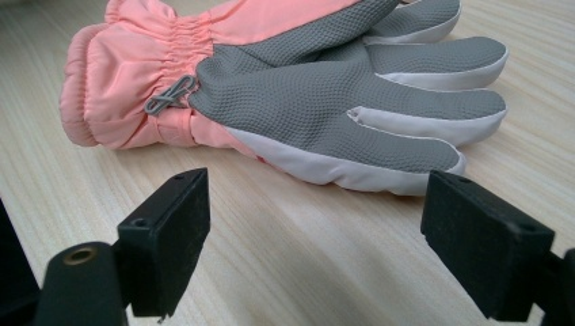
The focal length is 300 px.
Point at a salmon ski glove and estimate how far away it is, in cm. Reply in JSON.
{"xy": [256, 78], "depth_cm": 13.2}
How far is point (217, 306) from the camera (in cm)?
12.6
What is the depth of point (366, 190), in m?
0.136
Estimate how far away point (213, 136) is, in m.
0.138
